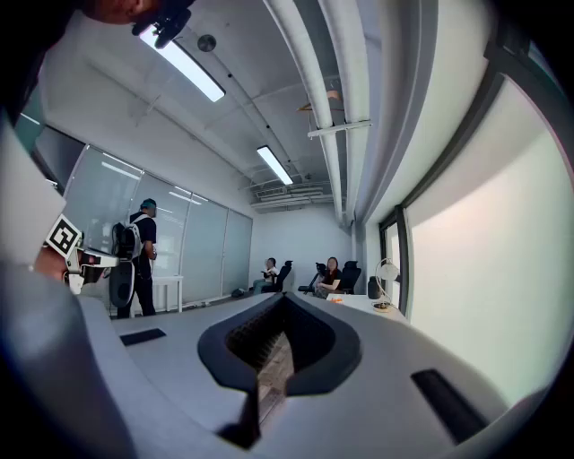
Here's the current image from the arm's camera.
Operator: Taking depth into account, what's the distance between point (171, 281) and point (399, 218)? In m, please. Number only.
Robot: 3.199
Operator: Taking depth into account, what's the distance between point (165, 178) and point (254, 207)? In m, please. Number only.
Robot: 2.724
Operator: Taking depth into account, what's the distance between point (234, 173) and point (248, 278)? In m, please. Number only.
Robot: 3.328
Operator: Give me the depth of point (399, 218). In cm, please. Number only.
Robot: 134.4
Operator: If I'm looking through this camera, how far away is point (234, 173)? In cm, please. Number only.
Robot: 375.9
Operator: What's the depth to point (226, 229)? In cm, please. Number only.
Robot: 347.4
